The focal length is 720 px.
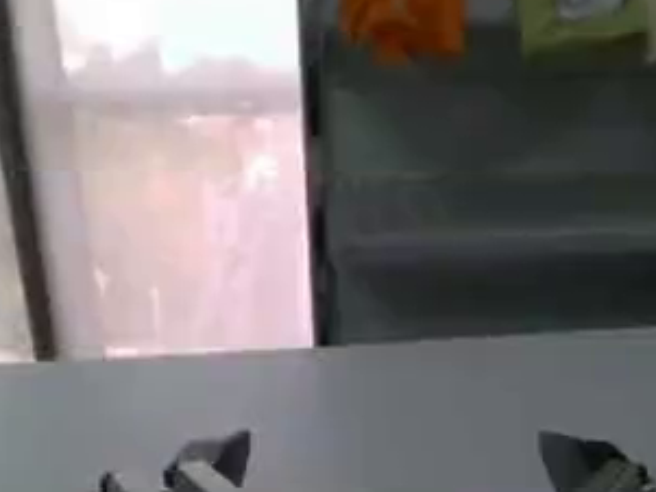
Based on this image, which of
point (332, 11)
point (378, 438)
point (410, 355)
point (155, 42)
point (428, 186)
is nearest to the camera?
point (378, 438)

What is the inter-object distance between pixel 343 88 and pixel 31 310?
97.7 centimetres

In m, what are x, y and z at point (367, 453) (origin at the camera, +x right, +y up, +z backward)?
(0.025, -0.132, -0.449)

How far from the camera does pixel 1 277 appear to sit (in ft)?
6.00

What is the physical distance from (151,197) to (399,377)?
1.30m

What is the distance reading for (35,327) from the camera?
183.3 cm

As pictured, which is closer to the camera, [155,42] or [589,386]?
[589,386]

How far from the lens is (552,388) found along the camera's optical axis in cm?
51.9

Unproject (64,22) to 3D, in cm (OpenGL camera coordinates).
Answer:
(-59.0, 50.0, -164.6)

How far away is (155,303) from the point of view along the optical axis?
1.82 meters

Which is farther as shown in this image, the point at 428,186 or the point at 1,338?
the point at 1,338

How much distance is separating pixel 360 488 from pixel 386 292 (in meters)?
1.14

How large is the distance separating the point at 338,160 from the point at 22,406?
3.425 ft

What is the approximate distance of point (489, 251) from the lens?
1152mm

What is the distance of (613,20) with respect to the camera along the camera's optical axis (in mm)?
1060

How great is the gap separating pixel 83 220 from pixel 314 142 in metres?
0.95

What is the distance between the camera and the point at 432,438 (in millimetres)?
462

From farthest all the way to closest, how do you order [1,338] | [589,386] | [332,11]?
1. [1,338]
2. [332,11]
3. [589,386]

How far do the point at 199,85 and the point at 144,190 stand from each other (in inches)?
11.16

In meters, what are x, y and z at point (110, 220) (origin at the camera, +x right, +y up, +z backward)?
(-0.527, 0.059, -1.764)

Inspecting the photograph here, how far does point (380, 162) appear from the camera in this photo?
1506mm

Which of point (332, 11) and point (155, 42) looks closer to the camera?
point (332, 11)

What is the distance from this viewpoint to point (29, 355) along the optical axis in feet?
6.16
